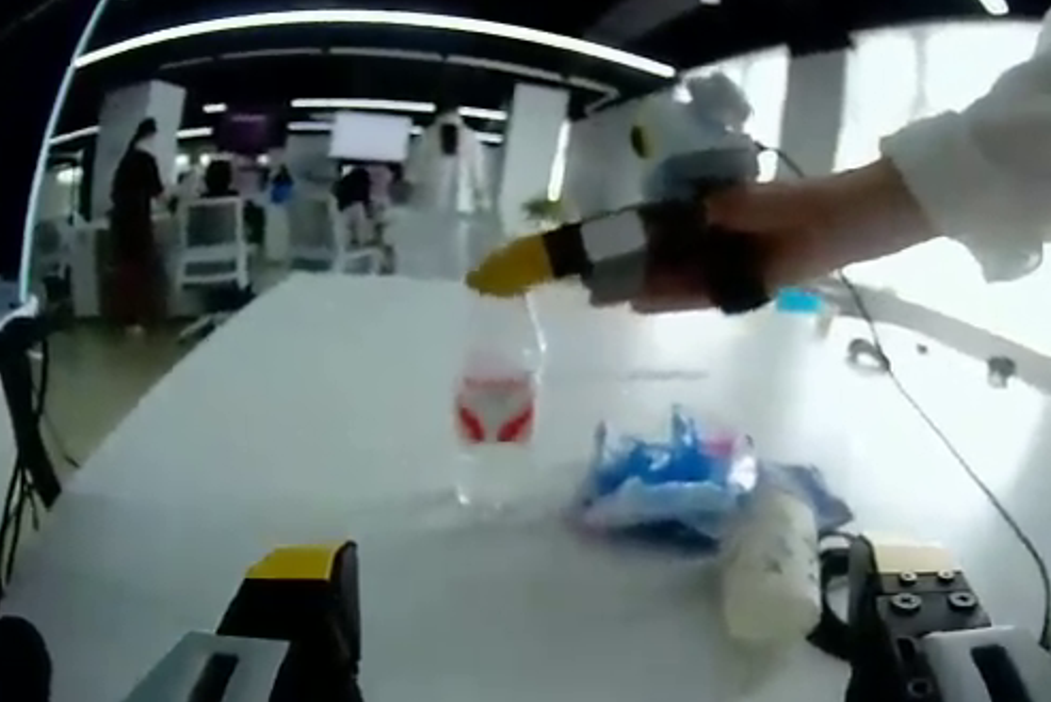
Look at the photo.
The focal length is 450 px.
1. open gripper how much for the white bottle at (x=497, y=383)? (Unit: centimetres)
4.8 centimetres
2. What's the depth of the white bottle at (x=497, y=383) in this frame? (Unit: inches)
9.9 inches
